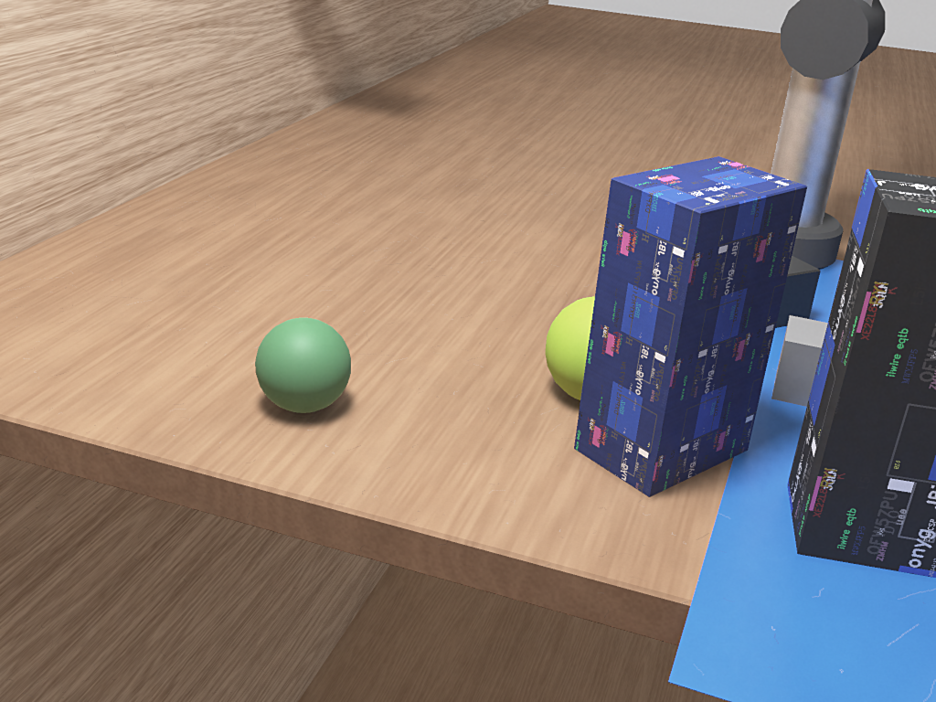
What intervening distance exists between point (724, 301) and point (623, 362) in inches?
2.49

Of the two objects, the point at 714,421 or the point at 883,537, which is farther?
the point at 714,421

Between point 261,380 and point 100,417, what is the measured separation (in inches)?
3.88

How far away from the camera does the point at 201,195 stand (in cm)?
98.0

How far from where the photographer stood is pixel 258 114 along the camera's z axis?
45.01 inches

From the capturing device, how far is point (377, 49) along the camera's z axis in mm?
1412

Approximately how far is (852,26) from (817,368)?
1.253ft

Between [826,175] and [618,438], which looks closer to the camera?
[618,438]

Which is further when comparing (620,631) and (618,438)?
(620,631)

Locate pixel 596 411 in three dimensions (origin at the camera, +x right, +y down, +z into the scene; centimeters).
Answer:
(7.4, 3.5, 60.0)

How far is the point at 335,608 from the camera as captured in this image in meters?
1.724

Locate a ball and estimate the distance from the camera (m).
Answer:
[303, 365], 0.605 m

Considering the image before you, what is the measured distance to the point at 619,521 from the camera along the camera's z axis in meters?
0.562

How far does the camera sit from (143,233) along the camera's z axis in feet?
2.899

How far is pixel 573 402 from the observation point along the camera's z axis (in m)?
0.676

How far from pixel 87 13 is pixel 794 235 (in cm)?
59.7

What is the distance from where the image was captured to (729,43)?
1.930 m

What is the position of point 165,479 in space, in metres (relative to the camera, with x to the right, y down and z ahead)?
(-0.170, 0.072, 0.589)
